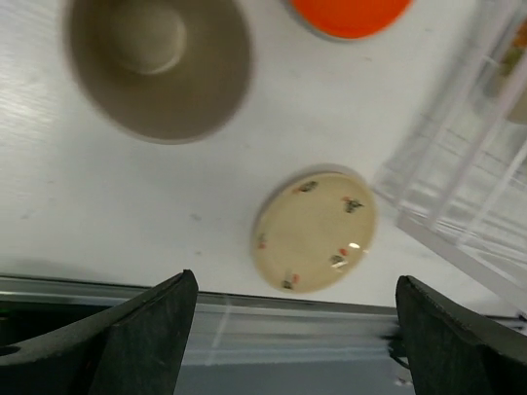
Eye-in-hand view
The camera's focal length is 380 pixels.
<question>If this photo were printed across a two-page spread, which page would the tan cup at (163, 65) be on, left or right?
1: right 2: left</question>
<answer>2</answer>
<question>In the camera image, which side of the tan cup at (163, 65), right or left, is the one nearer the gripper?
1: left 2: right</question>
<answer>2</answer>
